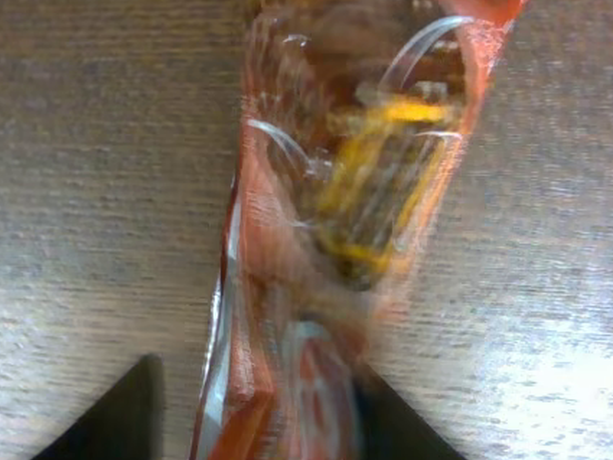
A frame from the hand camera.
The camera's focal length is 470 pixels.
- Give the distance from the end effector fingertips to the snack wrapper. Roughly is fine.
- ~7 centimetres
